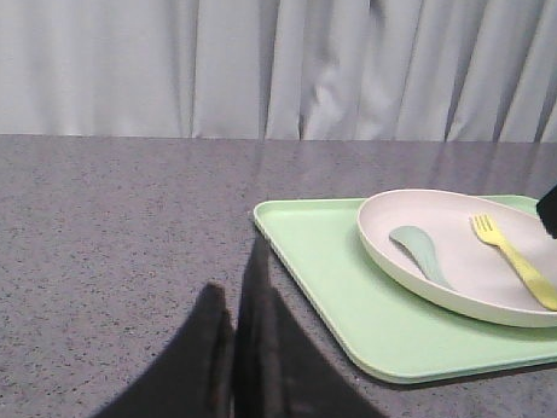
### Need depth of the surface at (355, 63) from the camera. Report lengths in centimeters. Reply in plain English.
85.1 cm, roughly.

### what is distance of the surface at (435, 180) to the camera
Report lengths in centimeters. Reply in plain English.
Depth: 79.3 cm.

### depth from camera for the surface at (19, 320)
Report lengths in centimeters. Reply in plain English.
The surface at (19, 320) sits about 41.0 cm away.

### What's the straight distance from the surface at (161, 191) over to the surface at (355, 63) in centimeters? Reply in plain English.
I'd say 37.0 cm.

